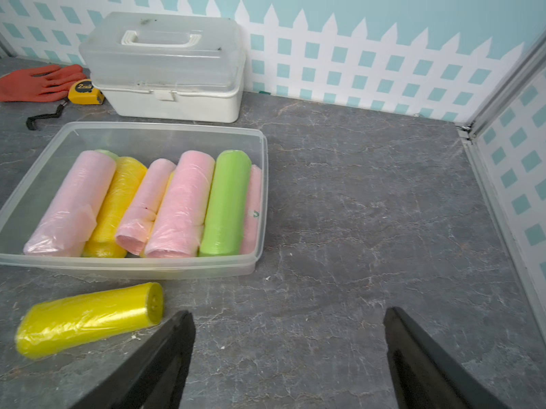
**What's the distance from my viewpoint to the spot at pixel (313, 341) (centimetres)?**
29.7 cm

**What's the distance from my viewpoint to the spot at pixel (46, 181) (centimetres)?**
32.0 cm

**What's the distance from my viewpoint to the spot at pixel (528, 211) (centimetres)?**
40.0 cm

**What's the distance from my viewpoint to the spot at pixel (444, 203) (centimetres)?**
40.5 cm

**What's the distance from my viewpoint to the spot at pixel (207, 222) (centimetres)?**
28.9 cm

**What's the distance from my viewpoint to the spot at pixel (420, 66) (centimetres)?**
47.8 cm

